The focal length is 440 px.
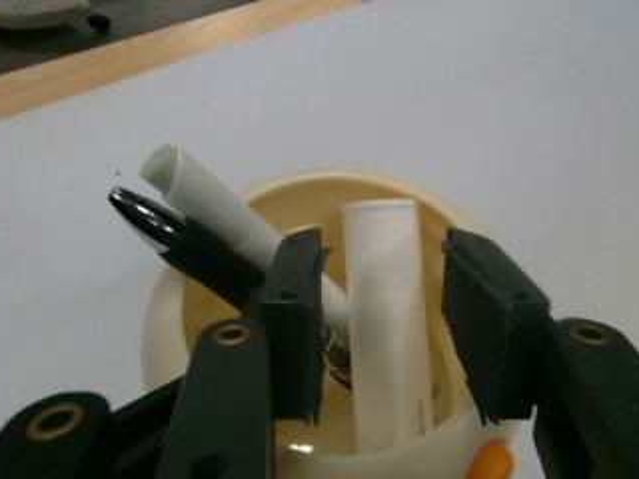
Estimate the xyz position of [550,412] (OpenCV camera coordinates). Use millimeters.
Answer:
(37, 28, 68)

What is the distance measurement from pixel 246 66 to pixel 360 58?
0.302 feet

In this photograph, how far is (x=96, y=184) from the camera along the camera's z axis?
0.27 m

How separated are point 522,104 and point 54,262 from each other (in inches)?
12.78

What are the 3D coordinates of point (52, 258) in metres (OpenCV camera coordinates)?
(-0.142, 0.010, 0.236)

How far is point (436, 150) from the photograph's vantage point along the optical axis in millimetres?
286

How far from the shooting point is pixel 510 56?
0.36 meters

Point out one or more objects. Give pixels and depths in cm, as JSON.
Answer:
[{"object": "white pen", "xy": [216, 206], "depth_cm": 10.5}, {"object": "cream cup", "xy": [162, 340], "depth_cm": 9.0}, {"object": "white tube", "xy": [384, 330], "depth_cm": 11.8}]

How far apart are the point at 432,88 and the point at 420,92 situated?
1.1 cm

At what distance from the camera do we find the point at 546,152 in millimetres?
286

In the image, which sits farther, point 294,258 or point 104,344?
point 104,344

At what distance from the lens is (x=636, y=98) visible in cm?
32.4

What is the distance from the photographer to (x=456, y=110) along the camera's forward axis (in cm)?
31.3

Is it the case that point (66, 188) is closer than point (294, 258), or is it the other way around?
point (294, 258)

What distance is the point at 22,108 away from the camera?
344 millimetres

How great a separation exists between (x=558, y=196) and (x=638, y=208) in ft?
0.16

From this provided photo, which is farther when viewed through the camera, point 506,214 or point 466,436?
point 506,214

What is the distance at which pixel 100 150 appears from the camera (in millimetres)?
287
